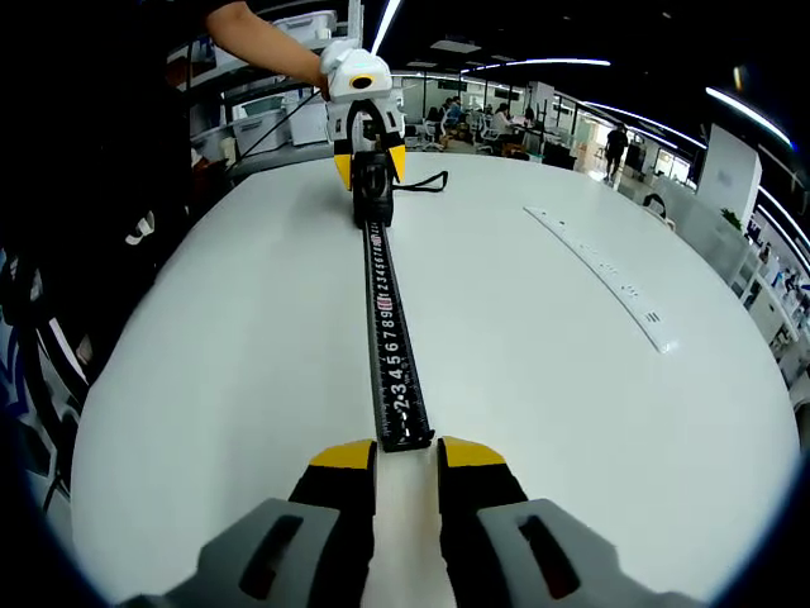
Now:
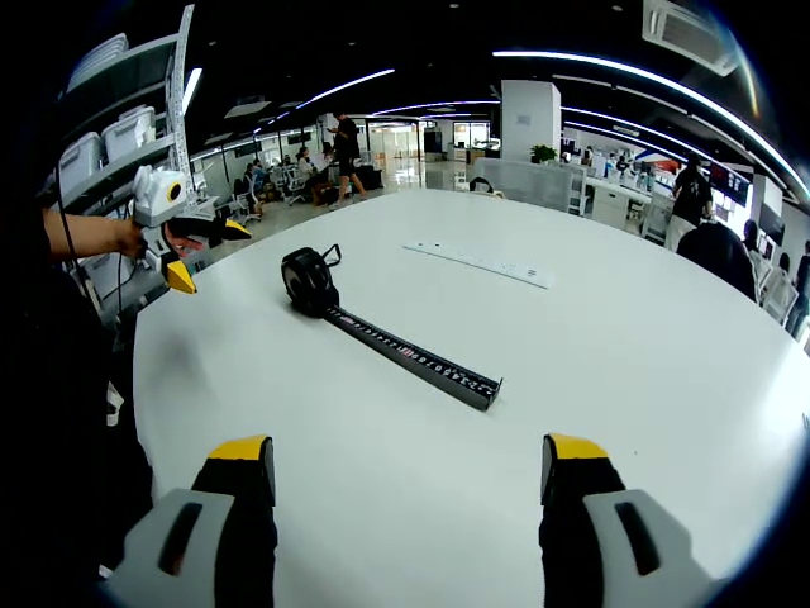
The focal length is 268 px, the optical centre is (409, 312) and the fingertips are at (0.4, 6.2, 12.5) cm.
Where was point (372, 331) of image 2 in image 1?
[383, 262]
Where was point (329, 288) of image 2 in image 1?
[383, 201]
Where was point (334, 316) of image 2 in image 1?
[370, 231]
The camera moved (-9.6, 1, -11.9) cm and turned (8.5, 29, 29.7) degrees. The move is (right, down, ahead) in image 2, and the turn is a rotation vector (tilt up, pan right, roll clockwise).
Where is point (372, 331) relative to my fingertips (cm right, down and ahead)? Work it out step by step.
Match in image 1: (383, 262)
Lens distortion: small
With the camera's turn undone = (383, 262) rotated by (-8.5, -29, -29.7) degrees = (216, 358)
Disparity in x = 216 - 372 = -156 px
Pixels from centre = 216 - 409 = -193 px
Depth = (focal length * move right - pixels from centre * move ahead) / disparity = (268 * (-9.6) - (-193) * (-11.9)) / (-156) = (-2572.8 - 2296.7) / (-156) = -4869.5 / (-156) = 31.2 cm
Right of the camera = (x - centre x) * depth / focal length = (372 - 409) * 31.2 / 268 = -4.3 cm
Down from the camera = (y - centre y) * depth / focal length = (331 - 312) * 31.2 / 268 = 2.2 cm
From the fingertips = (right, down, depth) - fingertips = (-4.3, 2.2, 31.2) - (0.4, 6.2, 12.5) = (-4.7, -4.0, 18.7) cm
Between the fingers? no
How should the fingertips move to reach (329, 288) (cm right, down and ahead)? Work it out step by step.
Match in image 1: (383, 201)
Lens distortion: small
With the camera's turn undone = (383, 201) rotated by (-8.5, -29, -29.7) degrees = (179, 294)
Disparity in x = 179 - 329 = -150 px
Pixels from centre = 179 - 409 = -230 px
Depth = (focal length * move right - pixels from centre * move ahead) / disparity = (268 * (-9.6) - (-230) * (-11.9)) / (-150) = (-2572.8 - 2737) / (-150) = -5309.8 / (-150) = 35.4 cm
Right of the camera: about -10.9 cm
Down from the camera: about -3.3 cm
From the fingertips = (right, down, depth) - fingertips = (-10.9, -3.3, 35.4) - (0.4, 6.2, 12.5) = (-11.3, -9.5, 22.9) cm
Between the fingers? no
